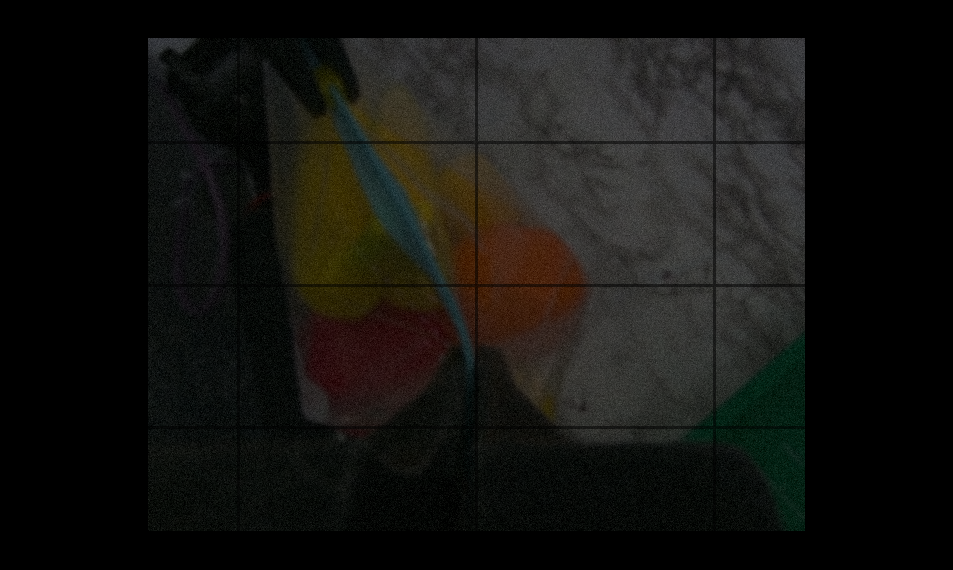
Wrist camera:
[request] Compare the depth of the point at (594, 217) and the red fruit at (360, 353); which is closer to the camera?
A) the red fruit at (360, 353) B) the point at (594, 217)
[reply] A)
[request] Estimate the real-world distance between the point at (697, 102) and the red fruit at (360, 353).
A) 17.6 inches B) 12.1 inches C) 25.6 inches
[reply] A)
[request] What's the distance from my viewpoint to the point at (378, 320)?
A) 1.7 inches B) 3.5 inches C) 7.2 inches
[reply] C)
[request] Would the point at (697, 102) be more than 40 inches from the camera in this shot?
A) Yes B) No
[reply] B)
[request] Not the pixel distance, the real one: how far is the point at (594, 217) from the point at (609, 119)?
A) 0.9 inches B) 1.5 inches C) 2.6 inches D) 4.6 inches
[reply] D)
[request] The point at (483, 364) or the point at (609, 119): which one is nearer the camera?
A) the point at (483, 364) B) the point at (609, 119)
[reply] A)
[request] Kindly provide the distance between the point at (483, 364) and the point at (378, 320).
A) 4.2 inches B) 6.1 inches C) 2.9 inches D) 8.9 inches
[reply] C)
